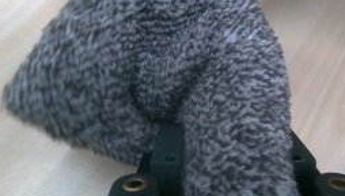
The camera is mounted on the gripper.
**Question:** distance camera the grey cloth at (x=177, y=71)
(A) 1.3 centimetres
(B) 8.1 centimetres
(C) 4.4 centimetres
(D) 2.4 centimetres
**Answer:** (B) 8.1 centimetres

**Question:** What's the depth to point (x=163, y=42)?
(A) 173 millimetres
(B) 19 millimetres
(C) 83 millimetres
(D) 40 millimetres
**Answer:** (C) 83 millimetres

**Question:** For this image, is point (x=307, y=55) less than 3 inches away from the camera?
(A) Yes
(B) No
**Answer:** (B) No

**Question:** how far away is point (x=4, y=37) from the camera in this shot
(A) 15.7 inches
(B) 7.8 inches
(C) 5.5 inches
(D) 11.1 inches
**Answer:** (C) 5.5 inches

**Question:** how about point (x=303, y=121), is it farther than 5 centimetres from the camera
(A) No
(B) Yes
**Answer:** (B) Yes

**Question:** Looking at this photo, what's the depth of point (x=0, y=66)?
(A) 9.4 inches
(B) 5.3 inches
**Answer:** (B) 5.3 inches

